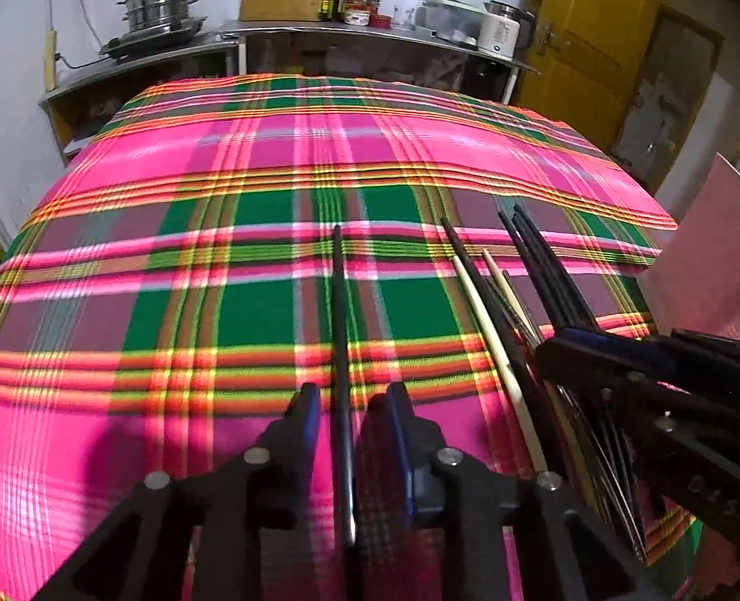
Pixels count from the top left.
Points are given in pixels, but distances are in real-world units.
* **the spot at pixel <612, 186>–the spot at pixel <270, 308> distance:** 440 mm
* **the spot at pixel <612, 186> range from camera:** 333 mm
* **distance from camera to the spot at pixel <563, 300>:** 178 mm
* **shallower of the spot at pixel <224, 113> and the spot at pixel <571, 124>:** the spot at pixel <224, 113>
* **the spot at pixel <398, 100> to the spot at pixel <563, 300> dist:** 310 mm
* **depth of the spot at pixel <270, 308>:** 146 mm
